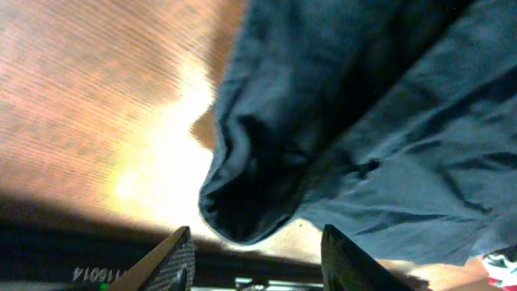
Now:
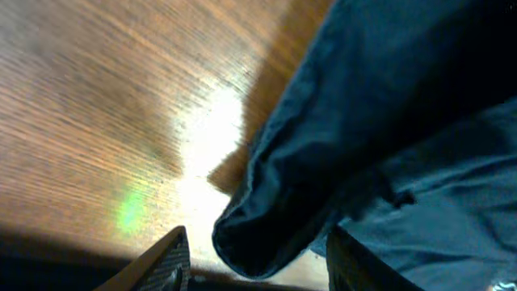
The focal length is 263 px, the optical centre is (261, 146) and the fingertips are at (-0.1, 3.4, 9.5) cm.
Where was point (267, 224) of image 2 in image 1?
[245, 185]
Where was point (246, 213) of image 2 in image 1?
[225, 177]
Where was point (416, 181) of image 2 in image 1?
[375, 148]
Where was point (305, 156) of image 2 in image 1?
[264, 112]
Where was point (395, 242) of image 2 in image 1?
[367, 202]
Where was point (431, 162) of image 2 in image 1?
[382, 128]
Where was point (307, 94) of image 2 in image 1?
[255, 52]
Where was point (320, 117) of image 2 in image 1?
[269, 73]
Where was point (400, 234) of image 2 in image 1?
[371, 194]
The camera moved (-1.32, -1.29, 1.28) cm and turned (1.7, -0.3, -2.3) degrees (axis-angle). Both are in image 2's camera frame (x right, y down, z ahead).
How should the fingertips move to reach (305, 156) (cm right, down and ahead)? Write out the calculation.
Same point in image 1: (264, 112)
Lens distortion: small
Corrected for the turn = (264, 112) rotated by (-1.7, 0.3, 2.3) degrees = (267, 120)
Disparity in x = 267 - 305 = -38 px
Pixels from centre = 267 - 261 = 6 px
Depth = (focal length * move right - pixels from centre * move ahead) / disparity = (263 * (-1.32) - 6 * 1.28) / (-38) = (-347.16 - 7.68) / (-38) = -354.84 / (-38) = 9.3 cm
Right of the camera = (x - centre x) * depth / focal length = (305 - 261) * 9.3 / 263 = 1.6 cm
Down from the camera = (y - centre y) * depth / focal length = (156 - 146) * 9.3 / 263 = 0.4 cm
Offset = (right, down, depth) - fingertips = (1.6, 0.4, 9.3) - (-0.1, 3.4, 9.5) = (1.7, -3.0, -0.2) cm
If I closed now, would that point be between the fingertips? no
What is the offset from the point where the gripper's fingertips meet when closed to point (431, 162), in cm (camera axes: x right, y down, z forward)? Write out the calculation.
Same point in image 1: (382, 128)
Lens distortion: small
Corrected for the turn = (382, 128) rotated by (-1.7, 0.3, 2.3) degrees = (384, 141)
Disparity in x = 384 - 431 = -47 px
Pixels from centre = 384 - 261 = 123 px
Depth = (focal length * move right - pixels from centre * move ahead) / disparity = (263 * (-1.32) - 123 * 1.28) / (-47) = (-347.16 - 157.44) / (-47) = -504.6 / (-47) = 10.7 cm
Right of the camera = (x - centre x) * depth / focal length = (431 - 261) * 10.7 / 263 = 6.9 cm
Down from the camera = (y - centre y) * depth / focal length = (162 - 146) * 10.7 / 263 = 0.7 cm
Offset = (right, down, depth) - fingertips = (6.9, 0.7, 10.7) - (-0.1, 3.4, 9.5) = (7.0, -2.7, 1.2) cm
If I closed now, would that point be between the fingertips? no
